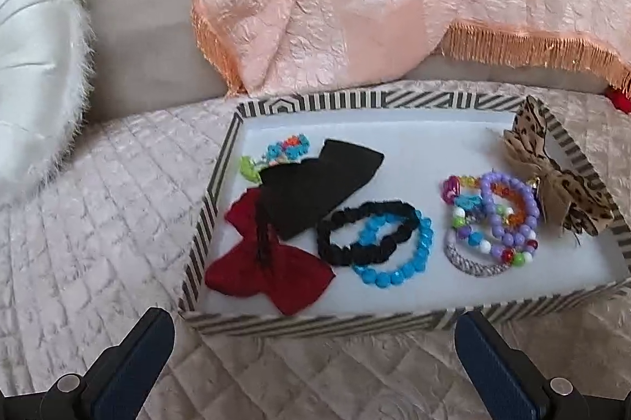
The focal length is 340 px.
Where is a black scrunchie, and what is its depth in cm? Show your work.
Pixel: (362, 255)
Edges: (316, 237), (414, 230)
Size in pixels = sqrt((414 - 316)^2 + (237 - 230)^2) = 98 px
True size ≈ 6.9 cm
Depth = focal length * true size / size in pixels = 340 * 6.9 / 98 = 23.9 cm
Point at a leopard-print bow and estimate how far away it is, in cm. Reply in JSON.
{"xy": [573, 206], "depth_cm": 19.7}
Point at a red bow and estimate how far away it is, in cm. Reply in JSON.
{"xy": [289, 275], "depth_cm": 21.7}
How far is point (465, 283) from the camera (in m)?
0.212
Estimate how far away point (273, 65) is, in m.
0.394
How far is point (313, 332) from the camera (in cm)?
19.2
